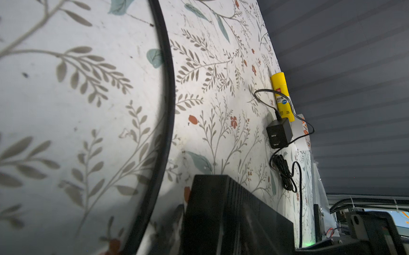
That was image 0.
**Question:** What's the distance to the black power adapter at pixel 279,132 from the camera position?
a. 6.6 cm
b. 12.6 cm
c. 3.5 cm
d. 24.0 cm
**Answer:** d.

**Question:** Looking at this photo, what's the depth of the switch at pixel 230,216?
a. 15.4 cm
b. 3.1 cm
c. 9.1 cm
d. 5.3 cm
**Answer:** c.

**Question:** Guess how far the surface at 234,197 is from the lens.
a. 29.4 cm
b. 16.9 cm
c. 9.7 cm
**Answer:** c.

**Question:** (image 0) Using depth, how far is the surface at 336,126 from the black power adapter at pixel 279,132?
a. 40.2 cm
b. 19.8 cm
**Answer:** a.

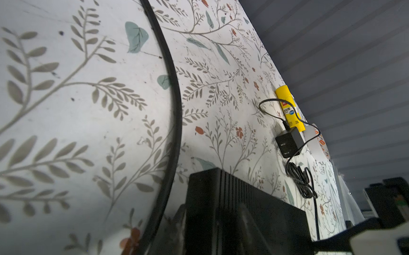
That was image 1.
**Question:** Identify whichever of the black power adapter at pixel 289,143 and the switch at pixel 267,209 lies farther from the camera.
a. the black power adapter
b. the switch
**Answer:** a.

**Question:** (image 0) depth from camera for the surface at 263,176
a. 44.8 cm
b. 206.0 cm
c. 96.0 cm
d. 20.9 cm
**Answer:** d.

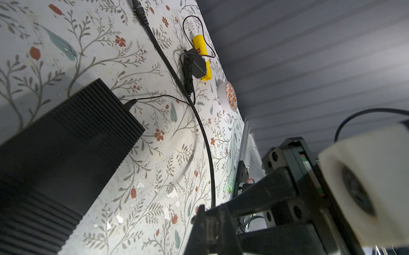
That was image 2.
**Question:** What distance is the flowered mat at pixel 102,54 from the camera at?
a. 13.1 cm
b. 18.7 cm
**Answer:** b.

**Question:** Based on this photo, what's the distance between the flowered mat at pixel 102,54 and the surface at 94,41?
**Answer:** 1.4 cm.

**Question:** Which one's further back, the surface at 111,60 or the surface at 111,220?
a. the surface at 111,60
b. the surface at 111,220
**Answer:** a.

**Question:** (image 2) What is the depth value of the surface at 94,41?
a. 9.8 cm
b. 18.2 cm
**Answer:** b.

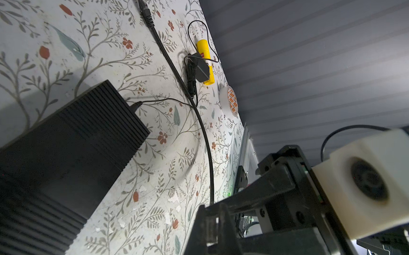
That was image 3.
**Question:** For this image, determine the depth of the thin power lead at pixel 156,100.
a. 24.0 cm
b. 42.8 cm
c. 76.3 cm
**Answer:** a.

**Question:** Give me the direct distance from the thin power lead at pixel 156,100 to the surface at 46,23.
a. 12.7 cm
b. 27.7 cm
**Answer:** a.

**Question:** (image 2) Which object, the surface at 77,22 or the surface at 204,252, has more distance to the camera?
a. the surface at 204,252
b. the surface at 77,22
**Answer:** b.

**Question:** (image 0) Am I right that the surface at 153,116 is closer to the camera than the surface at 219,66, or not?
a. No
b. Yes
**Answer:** b.

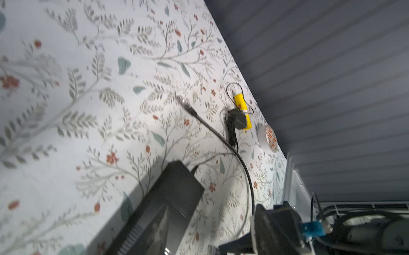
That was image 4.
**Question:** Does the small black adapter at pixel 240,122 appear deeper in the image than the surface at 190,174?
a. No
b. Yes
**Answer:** b.

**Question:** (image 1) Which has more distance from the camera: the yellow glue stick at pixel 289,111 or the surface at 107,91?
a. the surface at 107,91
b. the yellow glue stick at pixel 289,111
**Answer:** b.

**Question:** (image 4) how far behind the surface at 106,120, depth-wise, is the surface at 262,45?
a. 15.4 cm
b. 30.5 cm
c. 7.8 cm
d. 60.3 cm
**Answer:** b.

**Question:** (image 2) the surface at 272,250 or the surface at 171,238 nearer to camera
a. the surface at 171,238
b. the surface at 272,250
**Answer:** b.

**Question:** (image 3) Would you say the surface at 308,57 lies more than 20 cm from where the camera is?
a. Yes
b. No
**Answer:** a.

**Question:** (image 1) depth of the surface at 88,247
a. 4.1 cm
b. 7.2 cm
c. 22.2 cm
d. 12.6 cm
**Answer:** b.

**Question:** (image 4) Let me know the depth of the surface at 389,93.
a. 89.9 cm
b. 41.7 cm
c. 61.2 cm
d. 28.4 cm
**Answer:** b.

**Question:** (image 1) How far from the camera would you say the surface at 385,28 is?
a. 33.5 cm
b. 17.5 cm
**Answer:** a.

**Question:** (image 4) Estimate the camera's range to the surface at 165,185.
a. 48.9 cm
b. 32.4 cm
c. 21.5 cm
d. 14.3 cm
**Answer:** c.

